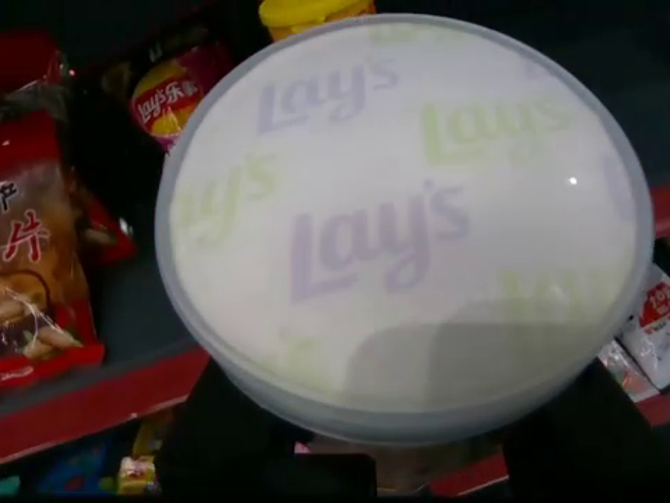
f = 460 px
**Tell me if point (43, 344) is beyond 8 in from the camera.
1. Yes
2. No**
1

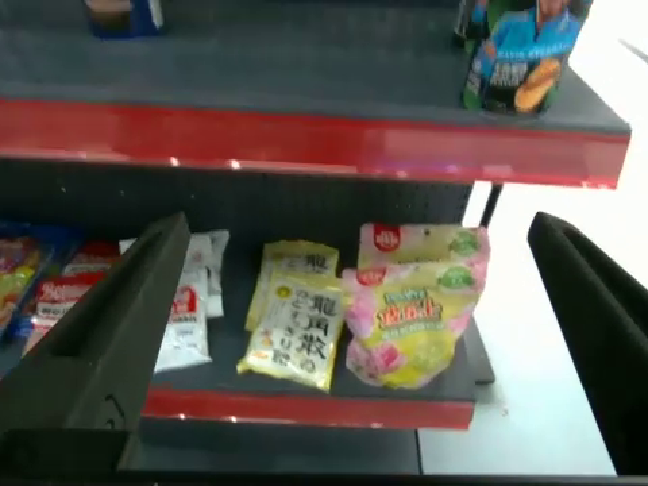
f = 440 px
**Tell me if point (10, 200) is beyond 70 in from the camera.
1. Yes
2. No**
2

